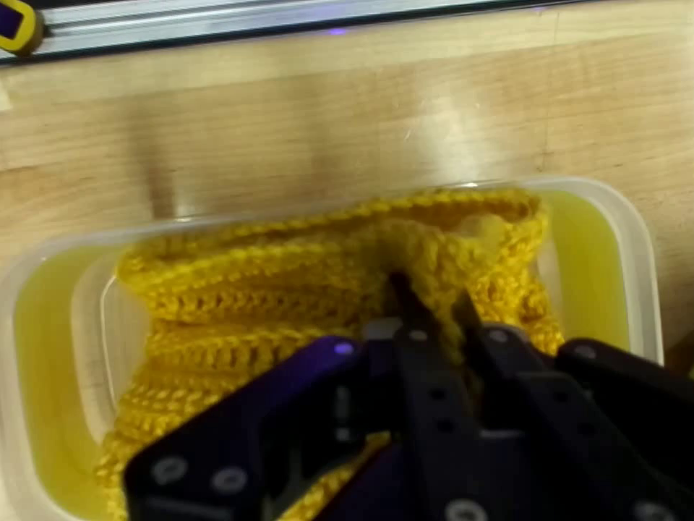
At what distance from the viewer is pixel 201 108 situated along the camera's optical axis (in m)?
0.249

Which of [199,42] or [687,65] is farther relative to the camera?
[687,65]

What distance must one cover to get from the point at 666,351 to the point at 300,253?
212 millimetres

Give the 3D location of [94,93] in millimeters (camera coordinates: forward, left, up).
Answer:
(244, 117, 77)

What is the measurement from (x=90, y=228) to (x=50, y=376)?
0.069 metres

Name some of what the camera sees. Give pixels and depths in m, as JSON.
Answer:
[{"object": "box", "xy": [640, 267], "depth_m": 0.205}, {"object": "cloth", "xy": [247, 304], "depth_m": 0.180}]

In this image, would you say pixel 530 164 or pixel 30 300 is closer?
pixel 30 300

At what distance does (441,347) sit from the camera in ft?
0.410

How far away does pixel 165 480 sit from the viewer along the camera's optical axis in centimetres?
8.1

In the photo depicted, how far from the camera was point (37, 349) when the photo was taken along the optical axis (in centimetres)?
20.7

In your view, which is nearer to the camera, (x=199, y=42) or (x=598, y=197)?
(x=598, y=197)

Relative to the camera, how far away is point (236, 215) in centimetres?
25.1

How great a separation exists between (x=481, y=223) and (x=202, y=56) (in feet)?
0.522

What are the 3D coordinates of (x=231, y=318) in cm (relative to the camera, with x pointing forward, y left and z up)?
(18.1, 4.0, -2.0)

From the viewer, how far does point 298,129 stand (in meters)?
0.254

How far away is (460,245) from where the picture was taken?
15.5 centimetres

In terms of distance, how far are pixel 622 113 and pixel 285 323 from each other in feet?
0.686

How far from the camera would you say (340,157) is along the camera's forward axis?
256 mm
